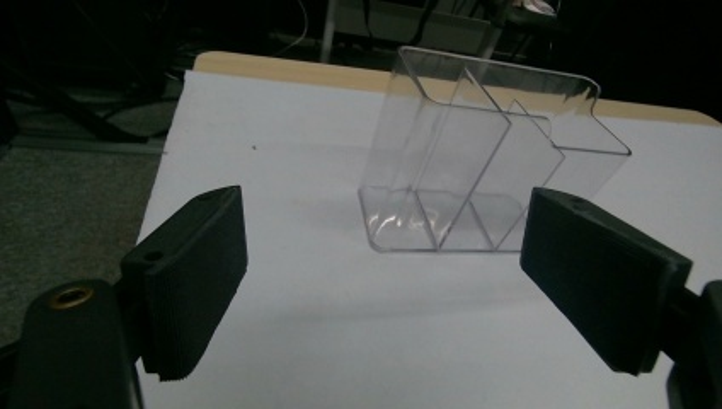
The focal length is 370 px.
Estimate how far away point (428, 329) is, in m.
0.20
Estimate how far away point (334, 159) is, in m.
0.28
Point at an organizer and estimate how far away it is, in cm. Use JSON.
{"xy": [489, 132], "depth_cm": 19.0}
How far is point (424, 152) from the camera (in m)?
0.20
